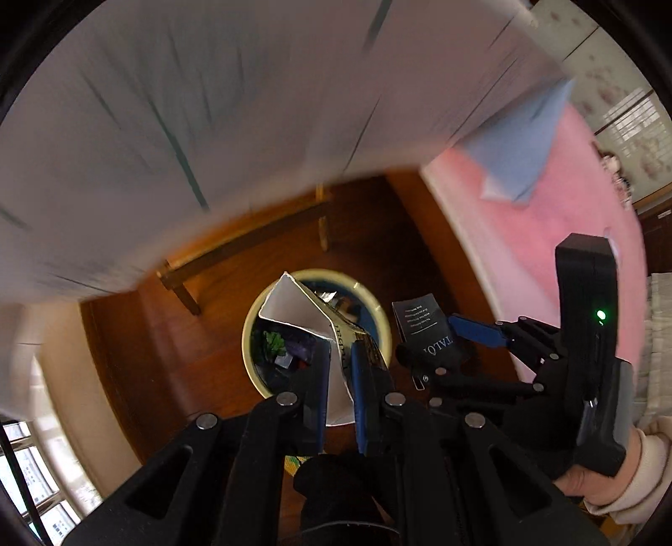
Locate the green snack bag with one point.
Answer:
[303, 306]

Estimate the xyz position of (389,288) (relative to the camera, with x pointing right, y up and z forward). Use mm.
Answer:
(153, -11, 713)

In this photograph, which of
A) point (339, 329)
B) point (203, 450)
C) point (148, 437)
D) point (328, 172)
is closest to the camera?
point (203, 450)

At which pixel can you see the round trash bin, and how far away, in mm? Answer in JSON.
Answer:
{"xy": [256, 378], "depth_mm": 357}

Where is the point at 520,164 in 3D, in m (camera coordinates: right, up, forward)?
(0.245, 0.159, 0.249)

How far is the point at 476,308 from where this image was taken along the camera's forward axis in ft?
1.75

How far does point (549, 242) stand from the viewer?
0.957ft

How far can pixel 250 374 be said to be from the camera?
1.166 feet

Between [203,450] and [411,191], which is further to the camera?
[411,191]

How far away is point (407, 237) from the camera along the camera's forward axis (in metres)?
0.76

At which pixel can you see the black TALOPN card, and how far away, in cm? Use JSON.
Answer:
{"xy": [424, 323], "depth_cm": 20.0}

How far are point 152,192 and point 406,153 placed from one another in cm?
19.6

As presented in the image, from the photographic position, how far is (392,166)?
215 mm

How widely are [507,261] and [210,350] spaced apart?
67.2cm

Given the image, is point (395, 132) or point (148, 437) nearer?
point (395, 132)

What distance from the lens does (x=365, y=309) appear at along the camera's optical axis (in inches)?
17.55

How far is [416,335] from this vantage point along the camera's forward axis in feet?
0.63

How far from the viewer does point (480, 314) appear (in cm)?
52.3

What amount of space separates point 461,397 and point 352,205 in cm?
68.4

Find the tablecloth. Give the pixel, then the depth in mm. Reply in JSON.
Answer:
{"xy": [210, 126], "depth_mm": 79}

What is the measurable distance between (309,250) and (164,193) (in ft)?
1.92
